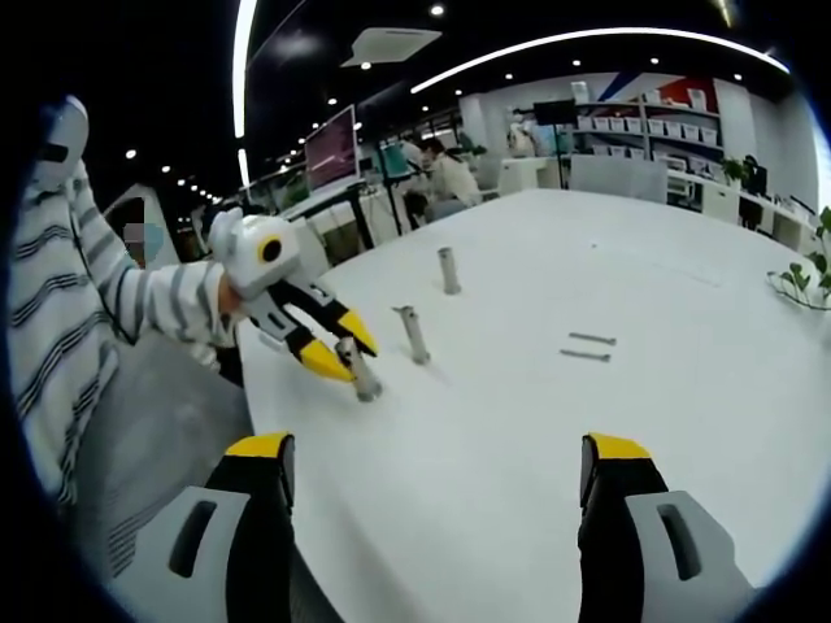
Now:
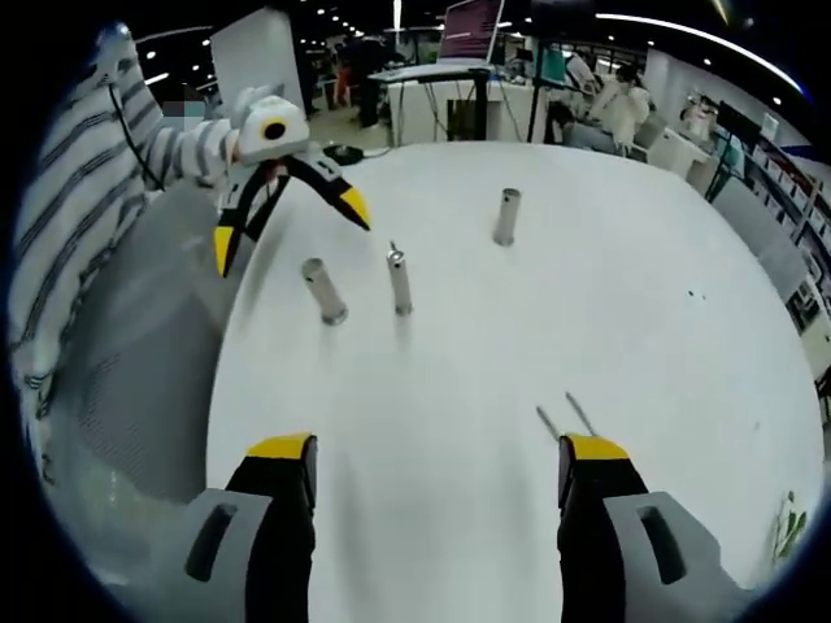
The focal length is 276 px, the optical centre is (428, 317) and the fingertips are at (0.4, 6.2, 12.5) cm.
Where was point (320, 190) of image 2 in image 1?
[316, 316]
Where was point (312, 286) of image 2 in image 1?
[350, 368]
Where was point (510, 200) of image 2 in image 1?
[447, 256]
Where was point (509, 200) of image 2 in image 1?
[446, 256]
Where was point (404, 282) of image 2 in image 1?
[418, 333]
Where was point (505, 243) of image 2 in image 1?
[456, 291]
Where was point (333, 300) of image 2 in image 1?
[368, 376]
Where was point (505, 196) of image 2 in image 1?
[442, 255]
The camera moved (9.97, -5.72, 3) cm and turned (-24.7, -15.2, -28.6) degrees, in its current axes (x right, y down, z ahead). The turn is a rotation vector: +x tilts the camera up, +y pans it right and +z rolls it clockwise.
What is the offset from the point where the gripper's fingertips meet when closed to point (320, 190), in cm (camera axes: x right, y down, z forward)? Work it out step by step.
Match in image 1: (316, 316)
Lens distortion: significant, but it mostly cancels in the depth
Corrected for the turn = (316, 316) rotated by (24.7, 15.2, 28.6) degrees = (429, 156)
Shift in x = 429 - 320 = 109 px
Pixels from centre = 429 - 428 = 1 px
Depth = (focal length * move right - pixels from centre * move ahead) / shift = (276 * 9.97 - 1 * 3) / 109 = (2751.72 - 3) / 109 = 2748.72 / 109 = 25.2 cm
Right of the camera ~ -11.4 cm
Down from the camera ~ -13.4 cm
From the fingertips = (right, down, depth) - fingertips = (-11.4, -13.4, 25.2) - (0.4, 6.2, 12.5) = (-11.8, -19.6, 12.7) cm
If I closed now, would that point be between the fingertips? no
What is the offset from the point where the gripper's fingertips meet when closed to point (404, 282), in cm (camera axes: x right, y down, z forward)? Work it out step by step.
Match in image 1: (418, 333)
Lens distortion: small
Corrected for the turn = (418, 333) rotated by (24.7, 15.2, 28.6) degrees = (517, 224)
Shift in x = 517 - 404 = 113 px
Pixels from centre = 517 - 428 = 89 px
Depth = (focal length * move right - pixels from centre * move ahead) / shift = (276 * 9.97 - 89 * 3) / 113 = (2751.72 - 267) / 113 = 2484.72 / 113 = 22.0 cm
Right of the camera = (x - centre x) * depth / focal length = (404 - 428) * 22.0 / 276 = -1.9 cm
Down from the camera = (y - centre y) * depth / focal length = (282 - 317) * 22.0 / 276 = -2.8 cm
From the fingertips = (right, down, depth) - fingertips = (-1.9, -2.8, 22.0) - (0.4, 6.2, 12.5) = (-2.3, -9.0, 9.5) cm
If I closed now, would that point be between the fingertips? no
